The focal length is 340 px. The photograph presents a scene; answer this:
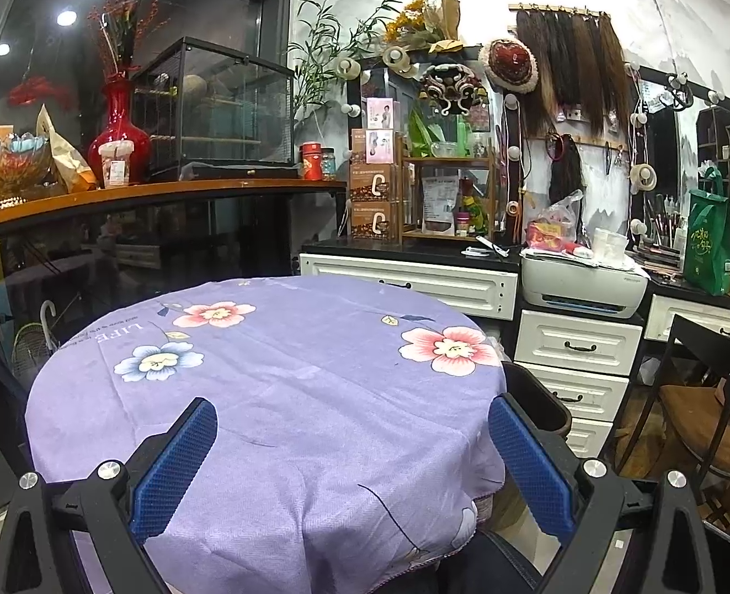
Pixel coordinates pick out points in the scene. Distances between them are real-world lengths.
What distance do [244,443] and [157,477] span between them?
24.4cm

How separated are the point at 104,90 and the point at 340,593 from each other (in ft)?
4.41

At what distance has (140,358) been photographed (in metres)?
0.42

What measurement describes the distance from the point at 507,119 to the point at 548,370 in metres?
0.92

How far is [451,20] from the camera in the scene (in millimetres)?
1016

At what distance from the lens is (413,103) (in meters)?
1.15

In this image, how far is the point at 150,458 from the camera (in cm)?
6.6

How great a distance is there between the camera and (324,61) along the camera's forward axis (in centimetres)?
133.3

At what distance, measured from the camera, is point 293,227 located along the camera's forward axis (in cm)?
176.3

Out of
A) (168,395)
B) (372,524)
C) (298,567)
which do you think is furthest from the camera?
(168,395)

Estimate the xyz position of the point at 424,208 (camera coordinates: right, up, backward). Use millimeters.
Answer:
(227, 338, -1258)

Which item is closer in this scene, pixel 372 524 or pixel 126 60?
pixel 372 524

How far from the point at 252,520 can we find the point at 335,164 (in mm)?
1465

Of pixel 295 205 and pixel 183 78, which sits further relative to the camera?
pixel 295 205

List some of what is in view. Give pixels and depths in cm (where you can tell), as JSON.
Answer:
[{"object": "wooden-topped glass counter", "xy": [131, 202]}, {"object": "red vase", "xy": [118, 133], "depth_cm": 76.4}, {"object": "purple flowered cloth", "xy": [297, 401], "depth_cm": 35.2}]

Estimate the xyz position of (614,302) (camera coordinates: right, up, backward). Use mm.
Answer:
(724, -13, -787)

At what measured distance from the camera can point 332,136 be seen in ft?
4.92

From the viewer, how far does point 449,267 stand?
1.02m
